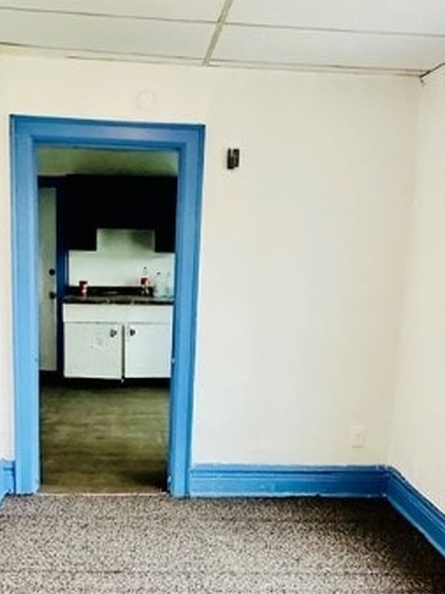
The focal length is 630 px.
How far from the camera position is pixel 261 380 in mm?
3684

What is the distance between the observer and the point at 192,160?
11.7 ft

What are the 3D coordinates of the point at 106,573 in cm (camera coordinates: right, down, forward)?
(-53, 127, 267)

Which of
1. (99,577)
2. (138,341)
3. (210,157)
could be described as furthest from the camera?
(138,341)

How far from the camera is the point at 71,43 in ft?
10.5

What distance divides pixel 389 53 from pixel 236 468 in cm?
234

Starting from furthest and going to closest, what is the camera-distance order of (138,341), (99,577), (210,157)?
(138,341), (210,157), (99,577)

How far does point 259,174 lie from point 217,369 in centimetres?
112

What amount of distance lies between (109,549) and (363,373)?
180 cm

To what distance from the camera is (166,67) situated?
3.52 metres

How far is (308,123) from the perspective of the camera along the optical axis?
3.64m

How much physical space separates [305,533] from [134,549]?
915 millimetres

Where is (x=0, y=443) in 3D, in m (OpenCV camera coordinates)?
(-1.29, 0.86, 3.46)

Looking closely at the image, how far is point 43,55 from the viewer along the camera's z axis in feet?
11.1

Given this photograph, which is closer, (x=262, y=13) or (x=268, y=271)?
(x=262, y=13)

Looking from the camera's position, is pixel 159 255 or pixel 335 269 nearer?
pixel 335 269

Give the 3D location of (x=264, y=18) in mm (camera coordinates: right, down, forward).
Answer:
(164, -1145, 2825)

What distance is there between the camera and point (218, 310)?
363 cm

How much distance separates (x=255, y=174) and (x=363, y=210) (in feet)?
2.12

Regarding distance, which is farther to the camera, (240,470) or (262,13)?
(240,470)

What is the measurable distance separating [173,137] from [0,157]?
0.94 m

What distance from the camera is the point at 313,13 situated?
2.76 meters

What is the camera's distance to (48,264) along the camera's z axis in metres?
6.88
